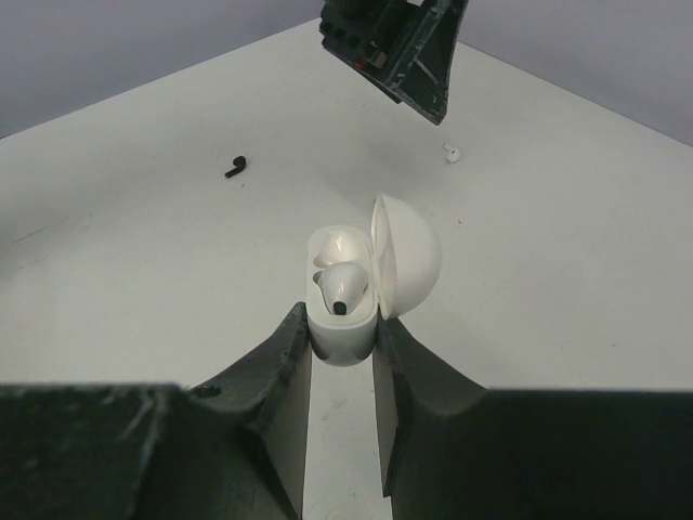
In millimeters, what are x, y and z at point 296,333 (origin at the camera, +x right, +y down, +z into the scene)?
(-14, 19, 114)

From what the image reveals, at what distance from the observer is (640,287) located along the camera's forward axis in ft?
1.207

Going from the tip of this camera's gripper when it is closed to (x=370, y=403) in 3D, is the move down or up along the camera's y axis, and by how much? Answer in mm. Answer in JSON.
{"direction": "down", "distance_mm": 87}

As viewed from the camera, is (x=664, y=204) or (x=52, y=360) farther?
(x=664, y=204)

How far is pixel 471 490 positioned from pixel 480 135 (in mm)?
516

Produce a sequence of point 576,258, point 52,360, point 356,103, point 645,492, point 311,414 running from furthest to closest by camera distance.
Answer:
point 356,103 → point 576,258 → point 52,360 → point 311,414 → point 645,492

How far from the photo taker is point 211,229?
42.8cm

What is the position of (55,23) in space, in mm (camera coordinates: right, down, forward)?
(-402, -329, 574)

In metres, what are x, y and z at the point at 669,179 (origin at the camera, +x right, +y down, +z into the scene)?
(0.349, -0.091, 0.452)

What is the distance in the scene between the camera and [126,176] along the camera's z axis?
0.483 metres

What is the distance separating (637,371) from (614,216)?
17.0 cm

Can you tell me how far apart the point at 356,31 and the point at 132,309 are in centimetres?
29.2

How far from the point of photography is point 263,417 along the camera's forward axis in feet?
0.194

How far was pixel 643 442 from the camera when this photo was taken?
32 mm

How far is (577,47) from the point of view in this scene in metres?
0.550

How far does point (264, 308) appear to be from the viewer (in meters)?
0.368

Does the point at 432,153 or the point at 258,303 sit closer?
the point at 258,303

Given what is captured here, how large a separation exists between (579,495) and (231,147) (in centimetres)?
52.7

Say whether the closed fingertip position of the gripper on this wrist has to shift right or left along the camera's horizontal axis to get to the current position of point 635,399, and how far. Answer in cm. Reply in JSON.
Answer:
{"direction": "right", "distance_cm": 2.5}

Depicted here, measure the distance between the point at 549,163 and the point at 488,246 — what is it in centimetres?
15.3

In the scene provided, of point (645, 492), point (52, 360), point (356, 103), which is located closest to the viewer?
point (645, 492)

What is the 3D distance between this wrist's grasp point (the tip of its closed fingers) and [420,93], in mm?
216

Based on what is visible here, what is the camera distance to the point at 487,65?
2.005ft

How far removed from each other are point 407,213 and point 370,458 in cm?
22.6

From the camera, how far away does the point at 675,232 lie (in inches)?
15.96

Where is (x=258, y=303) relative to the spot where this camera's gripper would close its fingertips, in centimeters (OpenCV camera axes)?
(-7.8, 1.8, 22.1)
